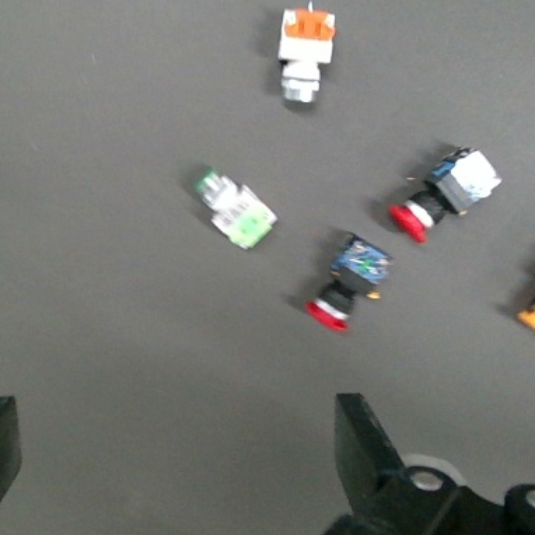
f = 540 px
Query: is the green button at pixel 237,210 more right than the gripper fingers
Reply YES or NO.
Result: YES.
Query: If we only count the gripper's forward direction, how far is the green button at pixel 237,210 from the fingertips? Use centimeters.
Result: 26.5
Query: In the wrist cam view, is the green button at pixel 237,210 up or down from where the gripper points, and by how much? Use centimeters.
Result: up by 5.1
